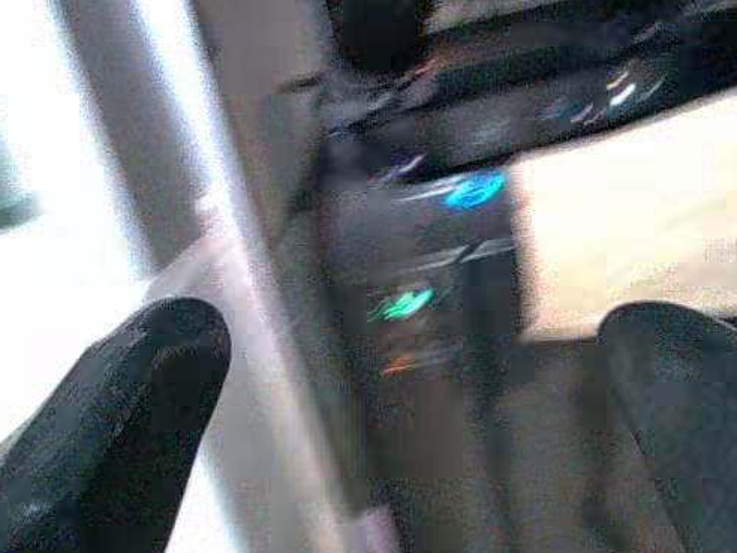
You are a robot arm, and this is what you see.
the spot at pixel (x=656, y=200) distance to camera	13.1 inches
distance camera to the spot at pixel (x=691, y=394)	3.0 inches
measured depth of the spot at pixel (x=478, y=328)	14.7 inches
the spot at pixel (x=670, y=328) z distance from camera	3.3 inches
the spot at pixel (x=670, y=328) distance from the spot at pixel (x=544, y=236)	10.7 inches
nearer to lens (the spot at pixel (x=366, y=430) / the spot at pixel (x=204, y=352))	the spot at pixel (x=204, y=352)
the spot at pixel (x=544, y=236) depth (from camera)	13.7 inches
the spot at pixel (x=656, y=200)–the spot at pixel (x=478, y=328) distance	4.9 inches
